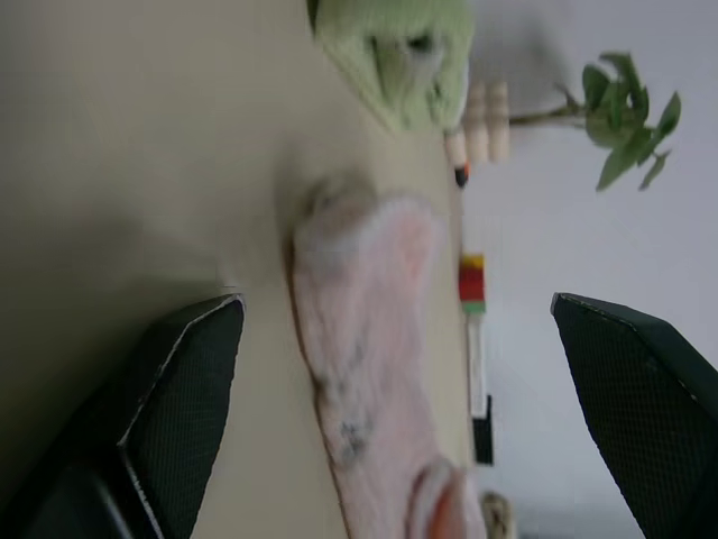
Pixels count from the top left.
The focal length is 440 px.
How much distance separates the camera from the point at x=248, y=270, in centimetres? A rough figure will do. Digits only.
11
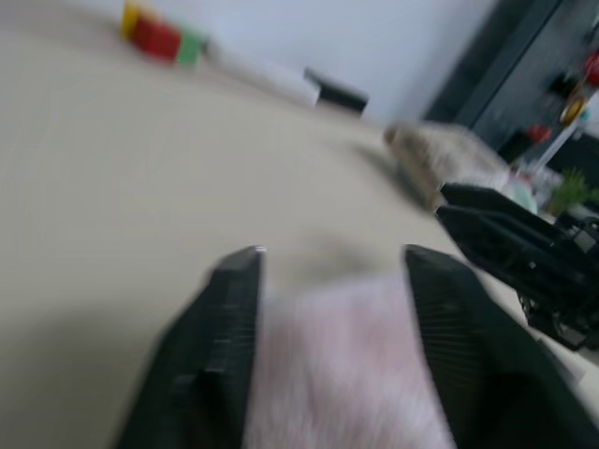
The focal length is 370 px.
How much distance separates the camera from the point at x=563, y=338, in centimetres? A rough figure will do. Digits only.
17
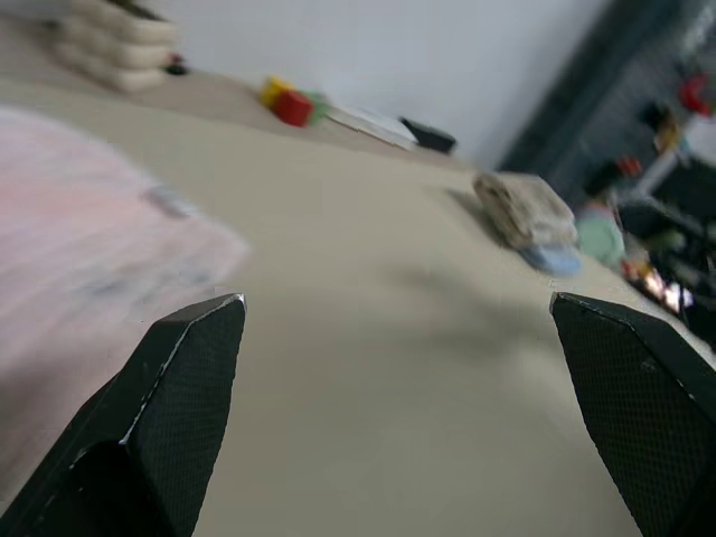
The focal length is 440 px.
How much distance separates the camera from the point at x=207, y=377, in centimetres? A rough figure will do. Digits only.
8
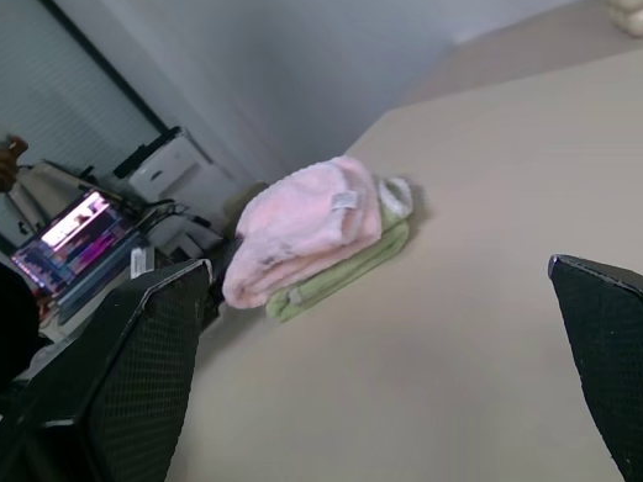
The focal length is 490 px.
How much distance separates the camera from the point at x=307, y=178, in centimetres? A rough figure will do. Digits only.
50
